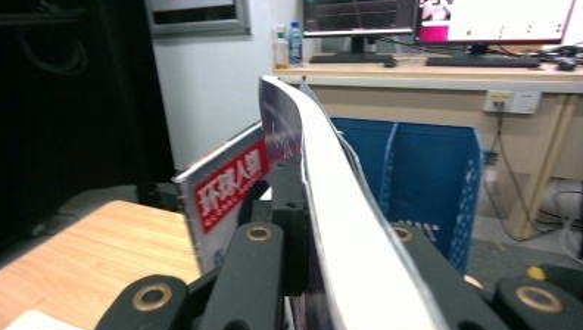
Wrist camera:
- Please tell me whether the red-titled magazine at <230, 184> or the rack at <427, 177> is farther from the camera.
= rack
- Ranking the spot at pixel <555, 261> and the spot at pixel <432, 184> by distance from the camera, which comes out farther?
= spot at pixel <555, 261>
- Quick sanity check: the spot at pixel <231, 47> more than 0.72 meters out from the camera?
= Yes
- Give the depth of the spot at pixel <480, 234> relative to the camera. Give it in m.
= 1.56
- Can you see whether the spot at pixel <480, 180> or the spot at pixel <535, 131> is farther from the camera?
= spot at pixel <535, 131>
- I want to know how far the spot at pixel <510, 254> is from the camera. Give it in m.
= 1.44
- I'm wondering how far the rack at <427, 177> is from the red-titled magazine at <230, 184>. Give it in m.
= 0.24
